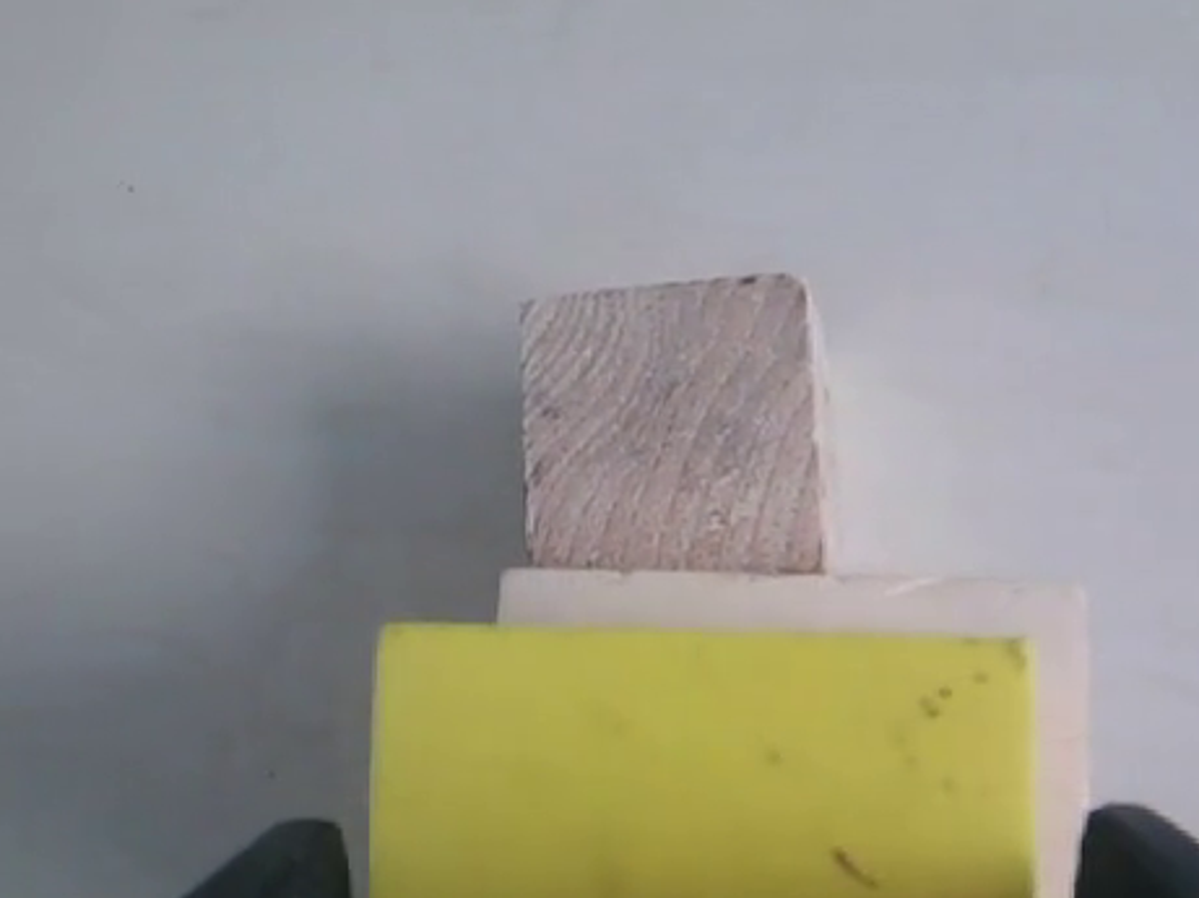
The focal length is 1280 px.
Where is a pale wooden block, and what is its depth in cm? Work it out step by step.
Pixel: (669, 394)
Edges: (523, 431), (819, 422)
Span in the image = √((819 − 523)² + (431 − 422)²) = 296 px
Real span ≈ 5.1 cm
Distance = focal length × real span ÷ span in the image = 1280 × 5.1 ÷ 296 = 22.1 cm
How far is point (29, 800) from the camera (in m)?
0.28
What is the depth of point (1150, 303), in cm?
25.0
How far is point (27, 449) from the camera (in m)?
0.29
